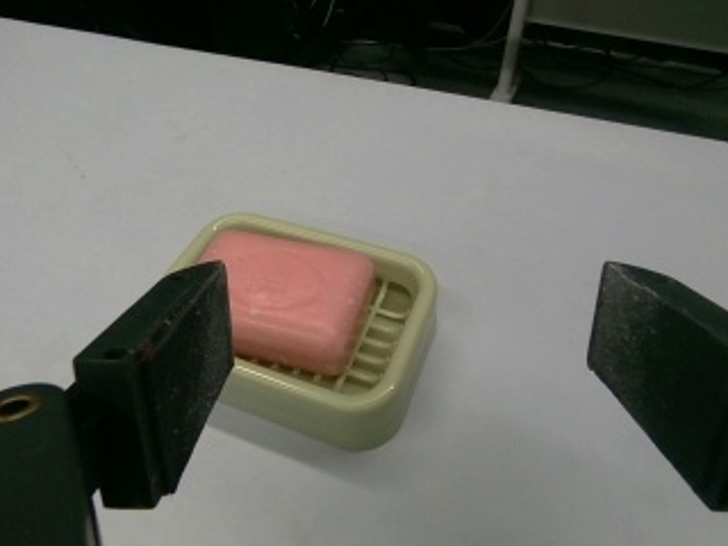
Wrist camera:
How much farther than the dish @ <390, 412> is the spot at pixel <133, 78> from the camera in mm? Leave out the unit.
227

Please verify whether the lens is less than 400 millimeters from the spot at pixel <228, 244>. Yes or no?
Yes.

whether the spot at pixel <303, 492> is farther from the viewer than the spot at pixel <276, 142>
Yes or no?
No.

